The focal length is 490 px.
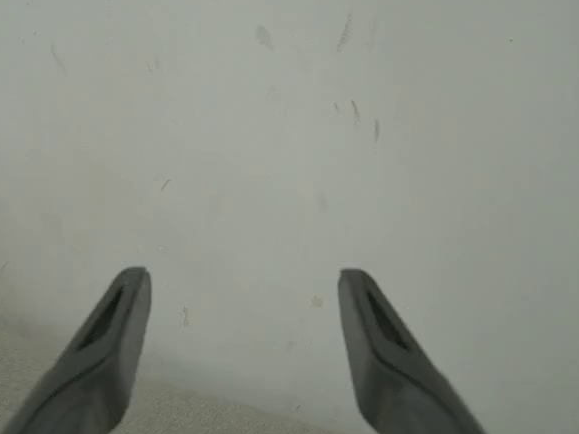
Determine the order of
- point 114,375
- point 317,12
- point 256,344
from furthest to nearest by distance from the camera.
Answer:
point 256,344
point 317,12
point 114,375

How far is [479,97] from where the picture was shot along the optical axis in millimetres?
333

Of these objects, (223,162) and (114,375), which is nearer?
(114,375)

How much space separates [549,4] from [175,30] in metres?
0.252

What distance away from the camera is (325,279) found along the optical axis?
38.8 centimetres

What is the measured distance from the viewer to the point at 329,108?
35.6 cm

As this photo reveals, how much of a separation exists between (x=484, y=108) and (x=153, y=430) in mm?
293

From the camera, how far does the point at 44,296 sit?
1.543 ft

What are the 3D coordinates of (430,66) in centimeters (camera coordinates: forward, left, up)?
(33.5, -9.3, 10.0)

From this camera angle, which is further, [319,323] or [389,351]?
[319,323]

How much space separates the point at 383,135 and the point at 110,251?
0.844 ft

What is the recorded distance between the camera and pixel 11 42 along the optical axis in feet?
1.338

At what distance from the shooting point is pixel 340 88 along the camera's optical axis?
13.83 inches

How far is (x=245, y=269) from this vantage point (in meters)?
0.404

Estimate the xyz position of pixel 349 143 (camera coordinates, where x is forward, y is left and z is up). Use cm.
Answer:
(35.9, -4.3, 5.3)

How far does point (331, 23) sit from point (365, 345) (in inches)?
11.79

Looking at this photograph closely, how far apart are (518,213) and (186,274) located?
25.9 cm

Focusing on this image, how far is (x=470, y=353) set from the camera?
37.3cm

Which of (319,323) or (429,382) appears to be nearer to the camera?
(429,382)

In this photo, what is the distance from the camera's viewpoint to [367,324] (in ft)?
0.300

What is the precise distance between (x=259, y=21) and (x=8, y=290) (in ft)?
1.200

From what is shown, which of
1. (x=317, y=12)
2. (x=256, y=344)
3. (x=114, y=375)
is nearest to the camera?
(x=114, y=375)

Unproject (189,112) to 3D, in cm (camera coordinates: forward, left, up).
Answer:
(38.2, 7.8, 8.2)
